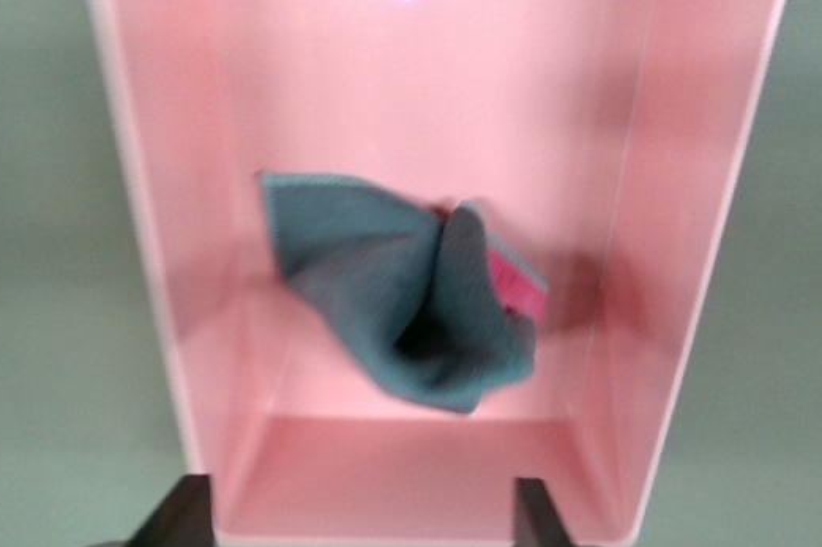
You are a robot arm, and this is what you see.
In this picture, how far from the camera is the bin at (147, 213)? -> 25.5cm
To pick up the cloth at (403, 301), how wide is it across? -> 11.1cm
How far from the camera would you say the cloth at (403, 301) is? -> 32.0cm
